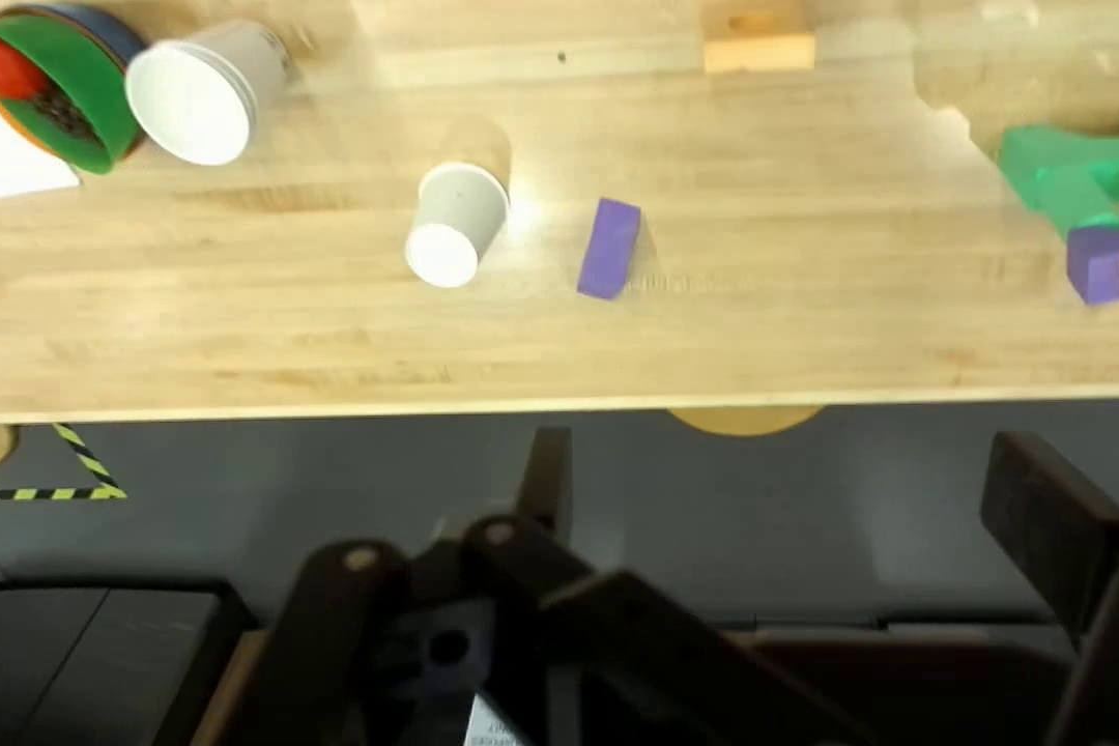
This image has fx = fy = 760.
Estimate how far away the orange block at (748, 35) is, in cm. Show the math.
True size ~ 7.4 cm
Endpoints: (704, 38), (814, 32)
Apparent size = sqrt((814 - 704)**2 + (38 - 32)**2) = 110 px
Depth = focal length * true size / apparent size = 760 * 7.4 / 110 = 51.1 cm
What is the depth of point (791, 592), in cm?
267.1
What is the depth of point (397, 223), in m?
0.712
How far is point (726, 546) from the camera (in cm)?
252.5
